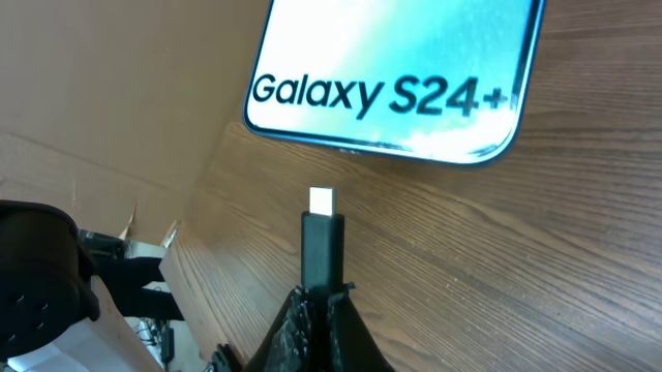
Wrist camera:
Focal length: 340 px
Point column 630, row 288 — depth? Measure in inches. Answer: Estimated at 10.3 inches.
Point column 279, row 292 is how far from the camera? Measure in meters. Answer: It's roughly 0.528 meters from the lens.
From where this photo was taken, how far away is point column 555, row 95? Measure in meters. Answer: 0.348 meters.
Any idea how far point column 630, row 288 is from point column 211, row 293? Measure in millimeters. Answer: ~627 millimeters
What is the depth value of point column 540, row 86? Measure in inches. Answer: Roughly 14.3 inches from the viewpoint.
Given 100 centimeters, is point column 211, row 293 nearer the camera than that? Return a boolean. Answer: True
